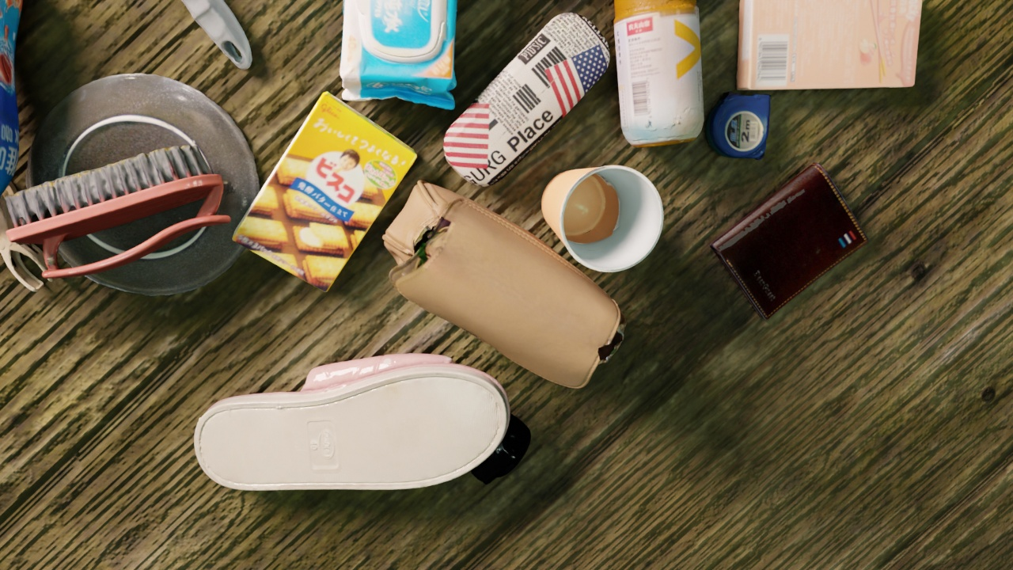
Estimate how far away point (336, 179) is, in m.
0.573
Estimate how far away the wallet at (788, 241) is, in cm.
67.3
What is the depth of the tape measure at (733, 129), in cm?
63.8
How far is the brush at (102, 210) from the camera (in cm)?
54.2
